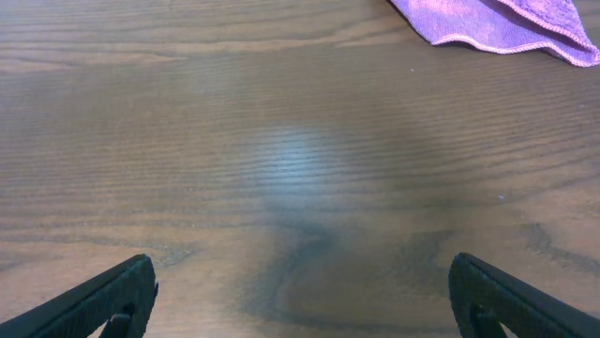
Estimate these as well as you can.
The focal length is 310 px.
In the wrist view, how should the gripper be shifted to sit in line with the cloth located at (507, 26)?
Right by 18.6 centimeters; up by 7.4 centimeters.

